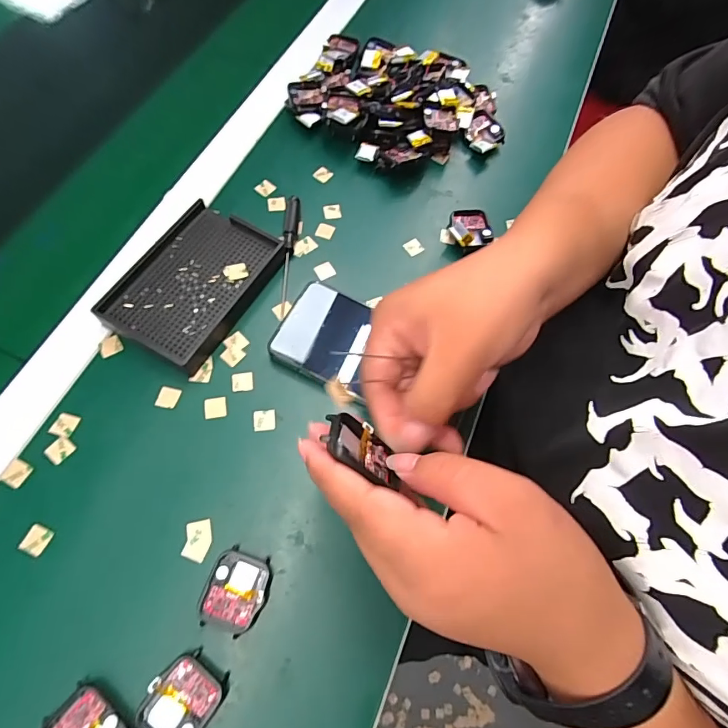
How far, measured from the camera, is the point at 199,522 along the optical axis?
307 millimetres

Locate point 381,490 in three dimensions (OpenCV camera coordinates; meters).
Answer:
(0.008, 0.055, 0.194)

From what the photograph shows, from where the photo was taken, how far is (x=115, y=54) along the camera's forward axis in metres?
1.203

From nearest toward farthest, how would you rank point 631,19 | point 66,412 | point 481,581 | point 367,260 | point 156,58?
point 481,581 < point 66,412 < point 367,260 < point 631,19 < point 156,58

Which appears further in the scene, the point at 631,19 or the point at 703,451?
the point at 631,19

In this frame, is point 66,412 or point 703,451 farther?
point 66,412

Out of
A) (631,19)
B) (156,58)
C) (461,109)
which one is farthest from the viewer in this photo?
(156,58)

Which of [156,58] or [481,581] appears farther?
[156,58]

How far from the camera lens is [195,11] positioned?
1227mm

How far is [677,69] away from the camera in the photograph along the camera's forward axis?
32.4cm

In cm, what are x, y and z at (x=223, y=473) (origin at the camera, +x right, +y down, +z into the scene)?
(-10.2, 7.9, 32.1)

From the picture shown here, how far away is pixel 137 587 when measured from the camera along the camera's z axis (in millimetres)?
290

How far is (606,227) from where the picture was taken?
28.1cm

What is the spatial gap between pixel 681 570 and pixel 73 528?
1.169 ft

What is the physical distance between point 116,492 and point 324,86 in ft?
1.418

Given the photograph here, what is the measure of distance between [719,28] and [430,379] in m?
1.069

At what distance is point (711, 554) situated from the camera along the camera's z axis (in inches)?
7.39

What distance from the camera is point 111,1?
1.059 metres

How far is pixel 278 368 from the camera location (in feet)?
1.171

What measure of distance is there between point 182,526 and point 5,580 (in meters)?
0.112

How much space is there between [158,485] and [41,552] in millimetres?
81

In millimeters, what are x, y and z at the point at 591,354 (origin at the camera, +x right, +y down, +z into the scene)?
(153, -7, 297)

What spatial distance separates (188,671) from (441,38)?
30.43 inches
